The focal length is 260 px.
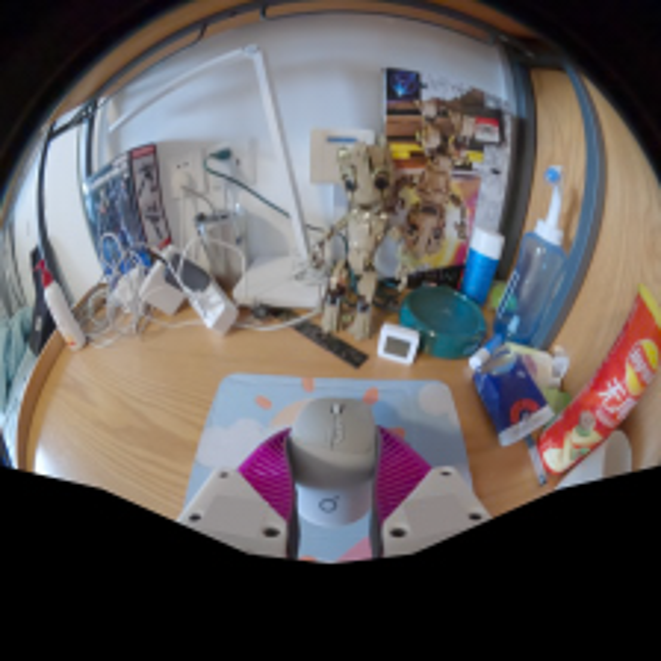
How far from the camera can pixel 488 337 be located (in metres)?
0.315

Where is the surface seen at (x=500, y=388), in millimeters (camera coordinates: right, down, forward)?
(185, 64, 233)

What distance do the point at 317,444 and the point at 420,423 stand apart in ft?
0.500

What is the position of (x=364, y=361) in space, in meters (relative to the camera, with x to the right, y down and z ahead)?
(0.039, 0.037, 0.300)

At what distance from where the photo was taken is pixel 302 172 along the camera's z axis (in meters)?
0.354

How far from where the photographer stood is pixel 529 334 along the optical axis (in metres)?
0.278

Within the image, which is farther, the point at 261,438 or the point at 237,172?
the point at 237,172

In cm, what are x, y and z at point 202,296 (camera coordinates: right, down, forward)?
(-18.5, -4.8, 33.7)

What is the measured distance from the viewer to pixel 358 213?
0.296m

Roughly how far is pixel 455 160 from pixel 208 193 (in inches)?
15.86

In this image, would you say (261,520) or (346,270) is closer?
(261,520)

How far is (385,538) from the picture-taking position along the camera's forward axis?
5.8cm

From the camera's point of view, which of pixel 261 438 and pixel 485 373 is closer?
pixel 261 438

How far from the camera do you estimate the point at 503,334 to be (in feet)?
1.004

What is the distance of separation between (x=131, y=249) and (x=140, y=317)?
15.7 cm

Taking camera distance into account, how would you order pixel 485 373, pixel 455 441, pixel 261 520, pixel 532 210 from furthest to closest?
pixel 532 210 > pixel 485 373 > pixel 455 441 > pixel 261 520

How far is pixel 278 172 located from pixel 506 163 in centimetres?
35.5

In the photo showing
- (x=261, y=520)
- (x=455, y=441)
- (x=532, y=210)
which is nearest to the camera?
(x=261, y=520)

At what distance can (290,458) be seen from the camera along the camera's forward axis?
0.122 meters

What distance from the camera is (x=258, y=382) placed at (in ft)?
0.909

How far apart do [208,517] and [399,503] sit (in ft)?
0.225

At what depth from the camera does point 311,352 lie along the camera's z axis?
0.314 metres

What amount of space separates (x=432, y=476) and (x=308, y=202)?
0.410 metres
